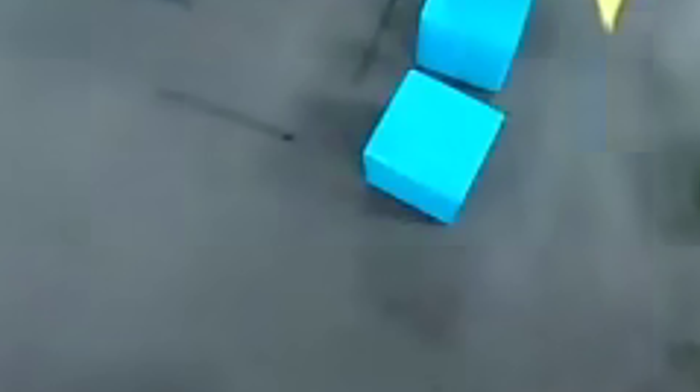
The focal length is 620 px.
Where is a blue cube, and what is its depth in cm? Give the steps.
Position in the image: (426, 156)
Endpoints: (382, 121), (479, 169)
Size in the image = √((479 − 382)² + (169 − 121)²) = 108 px
True size ≈ 3.0 cm
Depth = focal length × true size ÷ size in the image = 620 × 3.0 ÷ 108 = 17.2 cm
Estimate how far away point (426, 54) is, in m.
0.191
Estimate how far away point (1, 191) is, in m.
0.211
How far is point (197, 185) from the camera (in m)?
0.202
